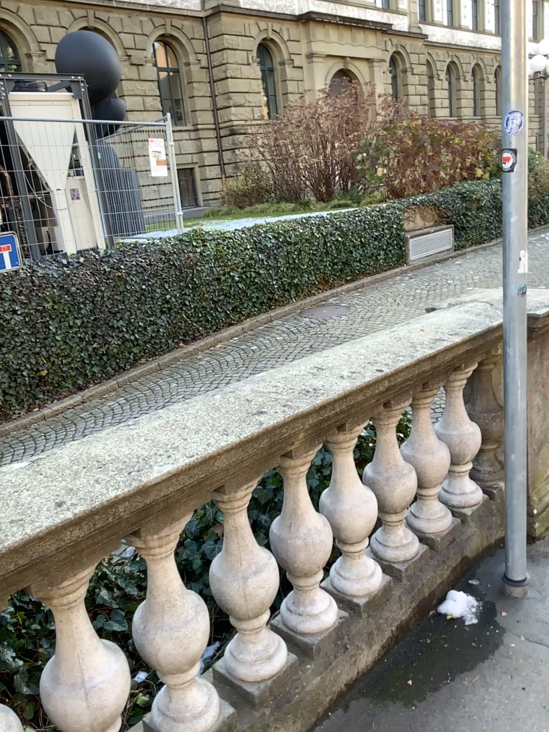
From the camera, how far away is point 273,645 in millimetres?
1871

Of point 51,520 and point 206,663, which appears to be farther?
point 206,663

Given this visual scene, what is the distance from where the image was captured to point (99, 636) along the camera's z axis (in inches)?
86.2

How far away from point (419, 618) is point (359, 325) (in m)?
1.12

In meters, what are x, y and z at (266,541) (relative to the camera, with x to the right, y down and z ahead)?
(-0.03, 0.64, 2.33)

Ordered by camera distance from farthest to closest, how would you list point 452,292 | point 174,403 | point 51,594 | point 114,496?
point 452,292, point 174,403, point 51,594, point 114,496

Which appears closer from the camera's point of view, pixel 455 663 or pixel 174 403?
pixel 174 403

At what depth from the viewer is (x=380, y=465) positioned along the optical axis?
2259 millimetres

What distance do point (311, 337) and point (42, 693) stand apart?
1385 millimetres

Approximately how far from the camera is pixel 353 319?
258 cm

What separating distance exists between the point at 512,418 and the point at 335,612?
0.91 metres

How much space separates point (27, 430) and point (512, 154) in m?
1.64

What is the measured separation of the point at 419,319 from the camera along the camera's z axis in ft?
8.11

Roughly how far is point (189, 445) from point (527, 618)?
164cm

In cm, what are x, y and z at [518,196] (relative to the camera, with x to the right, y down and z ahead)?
(78, -54, 203)

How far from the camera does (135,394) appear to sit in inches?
71.6

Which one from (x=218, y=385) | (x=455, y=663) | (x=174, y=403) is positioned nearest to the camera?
(x=174, y=403)

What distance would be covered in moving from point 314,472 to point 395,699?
879 millimetres

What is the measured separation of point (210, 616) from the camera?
6.47ft

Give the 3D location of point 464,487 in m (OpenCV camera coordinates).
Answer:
(0.78, 0.50, 2.63)

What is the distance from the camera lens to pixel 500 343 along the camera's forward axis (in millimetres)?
2321

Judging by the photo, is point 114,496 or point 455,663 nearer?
point 114,496

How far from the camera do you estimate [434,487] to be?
8.30 ft
